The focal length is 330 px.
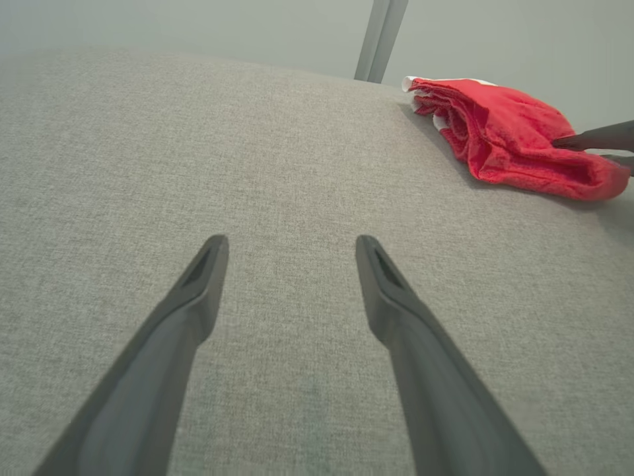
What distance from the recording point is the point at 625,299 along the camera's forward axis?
22.6cm

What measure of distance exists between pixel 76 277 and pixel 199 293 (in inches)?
4.92

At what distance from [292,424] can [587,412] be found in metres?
0.155

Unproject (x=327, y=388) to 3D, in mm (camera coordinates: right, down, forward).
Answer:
(5, 71, 156)

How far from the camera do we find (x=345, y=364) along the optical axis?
0.163 m

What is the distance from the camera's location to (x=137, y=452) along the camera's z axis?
5.4cm

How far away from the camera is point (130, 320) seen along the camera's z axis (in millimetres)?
150

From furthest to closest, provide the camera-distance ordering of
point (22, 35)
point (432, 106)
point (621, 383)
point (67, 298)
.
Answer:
point (22, 35)
point (432, 106)
point (621, 383)
point (67, 298)

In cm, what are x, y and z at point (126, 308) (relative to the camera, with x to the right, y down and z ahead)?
(-9.5, 3.6, 15.4)

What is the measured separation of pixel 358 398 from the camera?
0.156 metres

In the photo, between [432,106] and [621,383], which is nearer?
[621,383]

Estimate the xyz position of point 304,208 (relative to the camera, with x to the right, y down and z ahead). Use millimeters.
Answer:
(-8, -20, 219)

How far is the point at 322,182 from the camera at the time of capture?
9.48 inches

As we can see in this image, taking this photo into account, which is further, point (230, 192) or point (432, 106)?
point (432, 106)

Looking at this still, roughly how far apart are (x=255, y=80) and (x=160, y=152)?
181mm

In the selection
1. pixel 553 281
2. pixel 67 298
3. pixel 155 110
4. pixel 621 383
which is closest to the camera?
pixel 67 298

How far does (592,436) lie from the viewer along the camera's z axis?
171 mm

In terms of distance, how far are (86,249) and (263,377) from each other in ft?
0.392

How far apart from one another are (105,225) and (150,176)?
49mm

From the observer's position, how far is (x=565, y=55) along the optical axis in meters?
0.740

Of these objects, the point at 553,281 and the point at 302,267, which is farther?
the point at 553,281

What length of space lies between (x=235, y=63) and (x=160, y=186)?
10.48 inches

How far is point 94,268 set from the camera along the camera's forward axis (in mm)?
161
